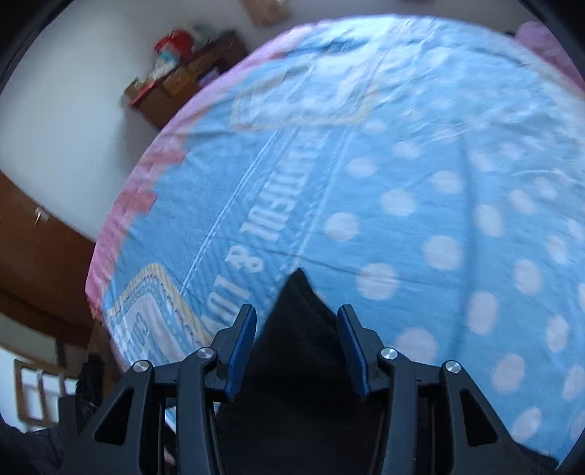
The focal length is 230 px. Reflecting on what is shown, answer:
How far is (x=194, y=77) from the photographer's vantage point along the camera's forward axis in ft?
4.17

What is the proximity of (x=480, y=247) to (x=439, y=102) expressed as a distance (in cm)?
21.2

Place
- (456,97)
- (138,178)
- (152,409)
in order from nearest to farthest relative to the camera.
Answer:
1. (152,409)
2. (456,97)
3. (138,178)

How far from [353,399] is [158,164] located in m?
0.55

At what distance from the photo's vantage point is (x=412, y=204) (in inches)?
6.65

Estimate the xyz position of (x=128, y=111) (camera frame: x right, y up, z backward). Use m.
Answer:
(-1.471, 1.262, -1.293)

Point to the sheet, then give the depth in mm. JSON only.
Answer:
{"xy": [438, 182], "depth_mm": 165}

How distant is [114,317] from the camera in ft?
0.93

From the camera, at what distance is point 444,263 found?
0.14m

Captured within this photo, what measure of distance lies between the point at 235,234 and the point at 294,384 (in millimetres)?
158

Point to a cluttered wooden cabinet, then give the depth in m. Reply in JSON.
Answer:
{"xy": [176, 84], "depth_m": 1.170}

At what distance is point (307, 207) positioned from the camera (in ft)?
0.69

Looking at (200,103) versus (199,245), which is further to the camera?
(200,103)

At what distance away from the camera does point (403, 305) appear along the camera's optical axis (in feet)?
0.46

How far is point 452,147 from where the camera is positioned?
0.559 feet

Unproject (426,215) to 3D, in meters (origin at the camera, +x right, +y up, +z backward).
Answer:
(0.108, 0.031, -0.160)

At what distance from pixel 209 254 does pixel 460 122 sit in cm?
33.0

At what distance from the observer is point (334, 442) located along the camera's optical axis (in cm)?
11.7

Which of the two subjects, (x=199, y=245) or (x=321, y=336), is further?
(x=199, y=245)
